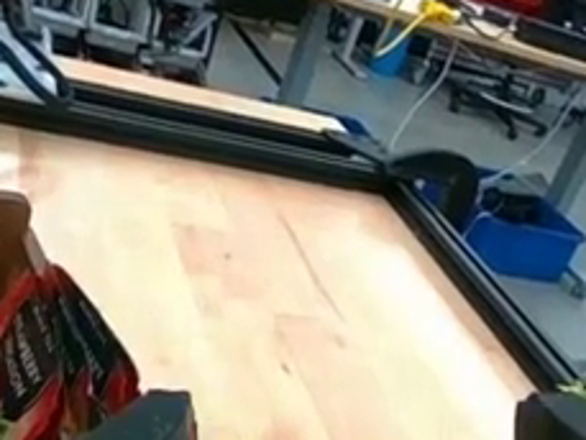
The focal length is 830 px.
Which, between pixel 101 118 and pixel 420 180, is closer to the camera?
pixel 101 118

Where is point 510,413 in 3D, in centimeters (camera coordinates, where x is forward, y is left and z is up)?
(46.2, -12.3, -11.0)

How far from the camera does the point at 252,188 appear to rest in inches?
24.73

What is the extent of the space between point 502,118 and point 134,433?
166.10 inches

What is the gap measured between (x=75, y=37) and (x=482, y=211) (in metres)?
1.484

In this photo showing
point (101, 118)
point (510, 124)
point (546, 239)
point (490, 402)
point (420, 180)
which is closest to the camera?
point (490, 402)

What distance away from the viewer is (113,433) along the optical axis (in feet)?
0.279

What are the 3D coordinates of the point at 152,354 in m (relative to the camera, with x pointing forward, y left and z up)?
(0.402, 0.069, -0.067)

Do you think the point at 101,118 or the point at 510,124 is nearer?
the point at 101,118

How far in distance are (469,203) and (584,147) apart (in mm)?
2512

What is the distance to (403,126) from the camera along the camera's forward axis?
11.523 feet

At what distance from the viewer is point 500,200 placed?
2929mm

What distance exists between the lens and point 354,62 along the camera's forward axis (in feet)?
12.619

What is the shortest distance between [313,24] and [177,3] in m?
0.510

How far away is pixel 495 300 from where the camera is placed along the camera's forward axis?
1.821ft

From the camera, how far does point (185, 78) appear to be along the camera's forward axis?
222.7cm

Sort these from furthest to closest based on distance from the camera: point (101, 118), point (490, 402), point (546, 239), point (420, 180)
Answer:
point (546, 239), point (420, 180), point (101, 118), point (490, 402)

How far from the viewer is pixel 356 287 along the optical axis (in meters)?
0.537

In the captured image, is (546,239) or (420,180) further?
(546,239)

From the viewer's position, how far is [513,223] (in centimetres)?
272.0

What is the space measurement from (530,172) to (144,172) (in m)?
3.252

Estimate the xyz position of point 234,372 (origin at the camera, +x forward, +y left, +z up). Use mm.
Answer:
(412, 30, -77)

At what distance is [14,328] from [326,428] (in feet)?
0.593
